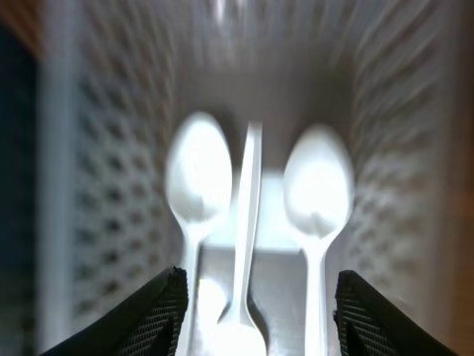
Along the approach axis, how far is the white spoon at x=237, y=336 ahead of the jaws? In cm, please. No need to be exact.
6 cm
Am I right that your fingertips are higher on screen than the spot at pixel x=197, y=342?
yes
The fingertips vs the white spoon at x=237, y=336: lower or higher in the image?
higher
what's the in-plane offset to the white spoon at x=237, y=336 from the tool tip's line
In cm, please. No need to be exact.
1 cm left, then 10 cm down
